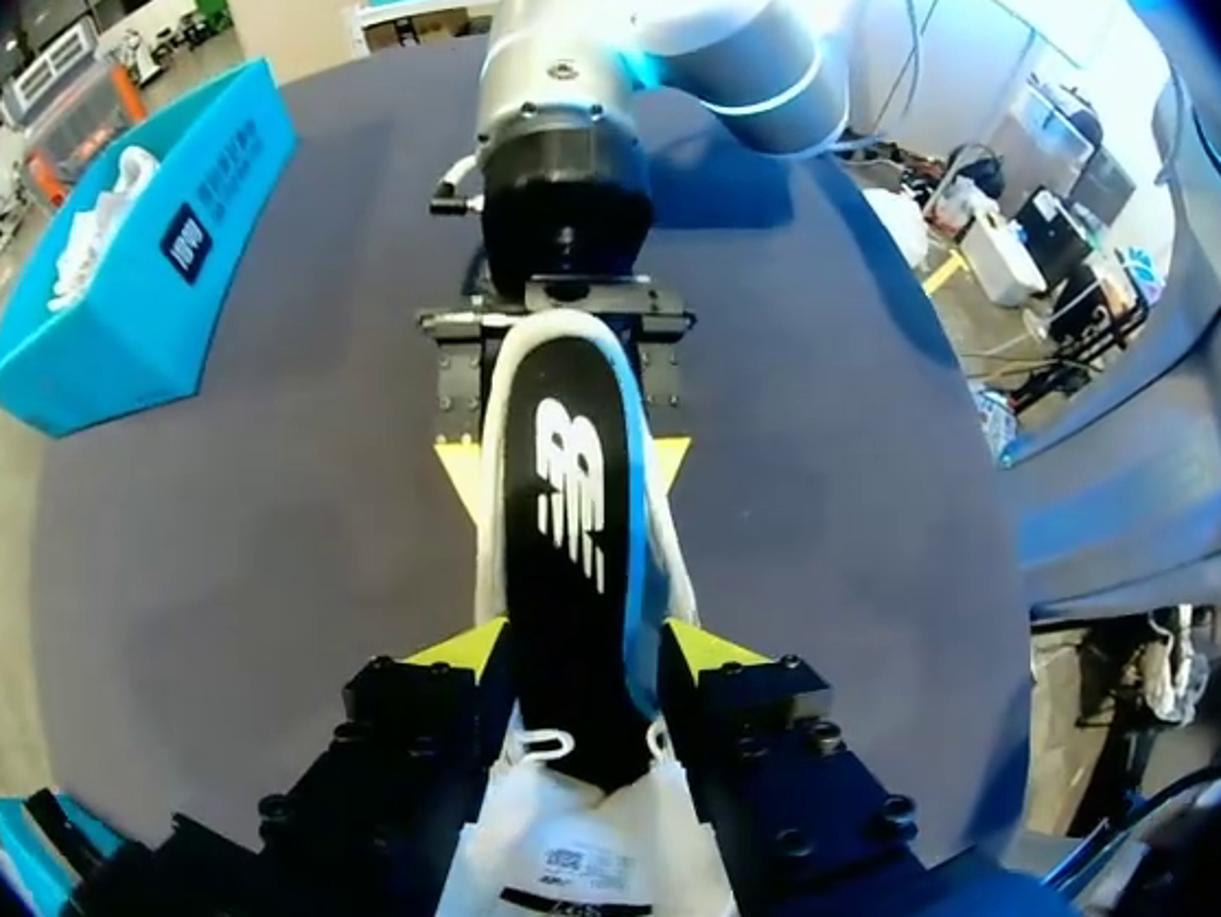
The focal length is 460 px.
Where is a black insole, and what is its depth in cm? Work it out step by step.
Pixel: (565, 489)
Opposite edges: (505, 567), (625, 561)
Size in the image = √((625 - 505)² + (567 - 561)²) = 120 px
True size ≈ 4.2 cm
Depth = focal length · true size / size in the image = 460 · 4.2 / 120 = 16.1 cm
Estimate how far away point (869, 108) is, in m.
1.494
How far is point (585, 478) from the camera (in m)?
0.155
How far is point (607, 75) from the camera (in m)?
0.197
